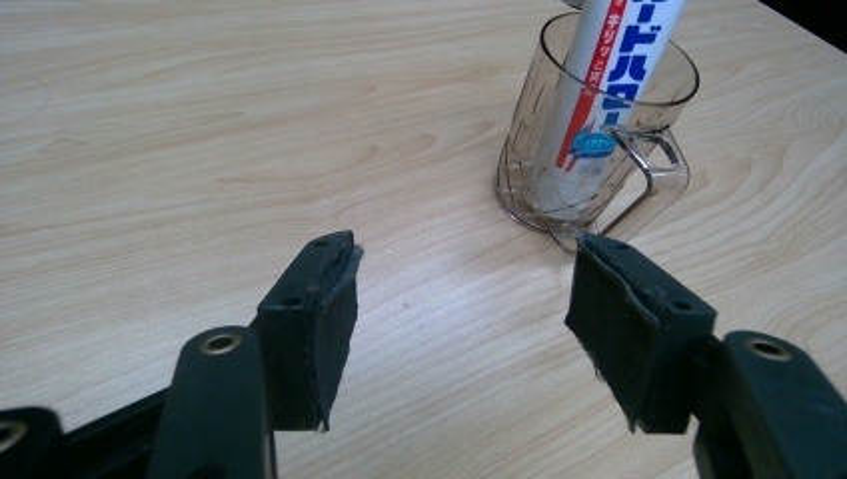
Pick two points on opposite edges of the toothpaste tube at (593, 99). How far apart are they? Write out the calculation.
Actual size ≈ 3.2 cm
Edge pixels: (558, 85), (629, 114)
Size in pixels = √((629 - 558)² + (114 - 85)²) = 77 px
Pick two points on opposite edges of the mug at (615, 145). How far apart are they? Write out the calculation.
Actual size ≈ 8.8 cm
Edge pixels: (513, 113), (688, 168)
Size in pixels = √((688 - 513)² + (168 - 113)²) = 183 px
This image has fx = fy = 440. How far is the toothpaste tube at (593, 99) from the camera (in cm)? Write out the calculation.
Depth = focal length · actual size / size in pixels = 440 · 3.2 / 77 = 18.3 cm
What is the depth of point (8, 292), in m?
0.201
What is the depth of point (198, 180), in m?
0.253
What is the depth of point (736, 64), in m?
0.428
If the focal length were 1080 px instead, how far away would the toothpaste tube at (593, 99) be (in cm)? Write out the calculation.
Depth = focal length · actual size / size in pixels = 1080 · 3.2 / 77 = 44.9 cm
